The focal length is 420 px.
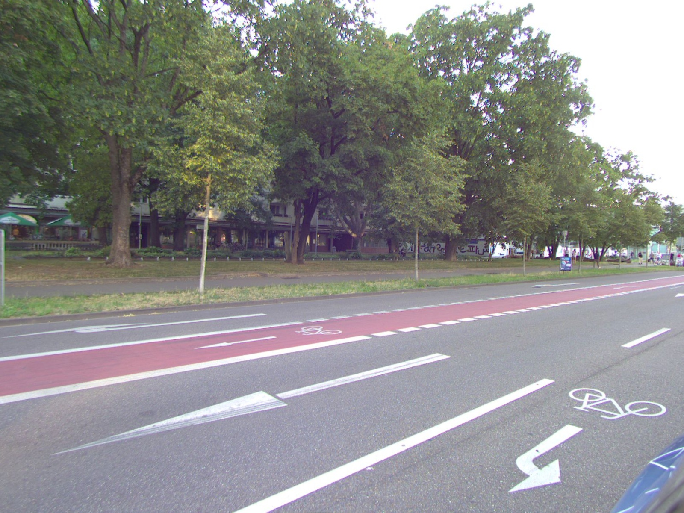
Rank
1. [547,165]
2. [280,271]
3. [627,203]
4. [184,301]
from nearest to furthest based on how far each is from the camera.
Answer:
1. [184,301]
2. [280,271]
3. [547,165]
4. [627,203]

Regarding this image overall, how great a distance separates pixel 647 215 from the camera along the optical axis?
37.8 m

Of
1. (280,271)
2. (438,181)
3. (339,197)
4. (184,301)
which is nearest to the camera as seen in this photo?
(184,301)

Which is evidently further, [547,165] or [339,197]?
[547,165]

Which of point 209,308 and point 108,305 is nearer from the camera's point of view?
point 108,305

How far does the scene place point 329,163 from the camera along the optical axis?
1774 centimetres

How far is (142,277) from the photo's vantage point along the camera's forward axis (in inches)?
596

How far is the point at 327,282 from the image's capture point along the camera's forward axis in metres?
17.0

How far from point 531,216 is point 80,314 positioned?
945 inches

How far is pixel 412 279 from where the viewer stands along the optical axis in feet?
62.6

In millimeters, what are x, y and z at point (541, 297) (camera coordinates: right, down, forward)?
(6618, 1319, 14484)

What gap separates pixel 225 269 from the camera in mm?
18962

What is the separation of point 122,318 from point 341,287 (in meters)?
8.02

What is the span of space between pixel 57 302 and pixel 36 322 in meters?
1.27

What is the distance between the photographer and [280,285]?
15.4m

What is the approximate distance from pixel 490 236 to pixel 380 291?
21266 mm

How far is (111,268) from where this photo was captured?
1636 centimetres

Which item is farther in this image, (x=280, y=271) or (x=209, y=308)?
(x=280, y=271)

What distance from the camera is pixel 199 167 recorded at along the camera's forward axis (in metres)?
11.7

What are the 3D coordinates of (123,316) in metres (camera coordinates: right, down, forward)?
(-4.84, 1.27, 9.21)

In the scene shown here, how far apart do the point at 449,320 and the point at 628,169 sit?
56.5 metres

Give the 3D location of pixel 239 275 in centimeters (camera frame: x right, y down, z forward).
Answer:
(-456, 79, 1859)

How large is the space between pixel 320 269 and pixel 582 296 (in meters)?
11.5
